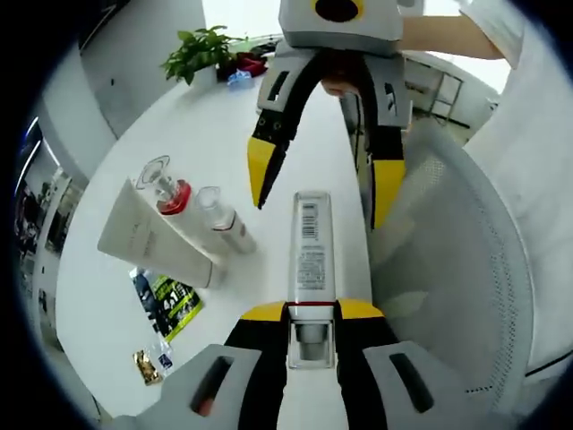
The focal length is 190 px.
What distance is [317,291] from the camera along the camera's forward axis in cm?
10.4

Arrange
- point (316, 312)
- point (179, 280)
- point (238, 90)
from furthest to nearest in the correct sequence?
point (238, 90) > point (179, 280) > point (316, 312)

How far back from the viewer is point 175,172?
36.4cm

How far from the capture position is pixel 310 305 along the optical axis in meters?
0.10

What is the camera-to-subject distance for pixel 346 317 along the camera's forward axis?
0.09 metres

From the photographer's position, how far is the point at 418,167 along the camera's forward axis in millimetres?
213

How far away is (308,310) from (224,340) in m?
0.19

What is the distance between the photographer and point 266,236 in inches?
10.90

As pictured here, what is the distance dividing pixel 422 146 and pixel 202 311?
0.38m

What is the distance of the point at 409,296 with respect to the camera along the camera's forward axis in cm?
20.6

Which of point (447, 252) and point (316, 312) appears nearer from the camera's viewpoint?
point (316, 312)

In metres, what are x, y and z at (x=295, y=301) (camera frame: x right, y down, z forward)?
(-0.005, 0.046, 0.103)

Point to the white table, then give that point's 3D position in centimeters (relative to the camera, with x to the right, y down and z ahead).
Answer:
(215, 134), at (-23.8, -22.9, 42.7)

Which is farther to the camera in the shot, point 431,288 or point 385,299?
point 385,299

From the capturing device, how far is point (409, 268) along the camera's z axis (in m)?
0.22

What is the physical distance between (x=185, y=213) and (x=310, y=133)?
0.33 metres

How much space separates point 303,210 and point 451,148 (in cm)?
19.5

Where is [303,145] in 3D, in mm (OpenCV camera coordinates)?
(-3, -158, 376)
